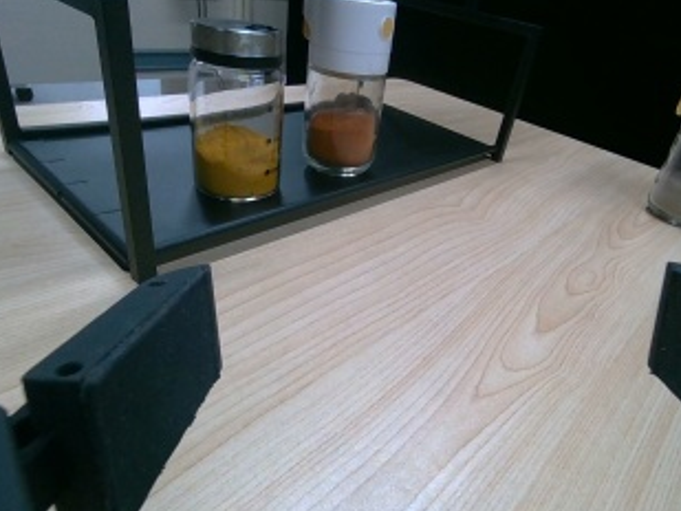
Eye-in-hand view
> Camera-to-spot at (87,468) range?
6.3 centimetres
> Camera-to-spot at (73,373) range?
6.4 centimetres
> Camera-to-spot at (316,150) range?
46.1 centimetres
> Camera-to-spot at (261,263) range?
35.1 centimetres
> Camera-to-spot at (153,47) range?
159.6 centimetres
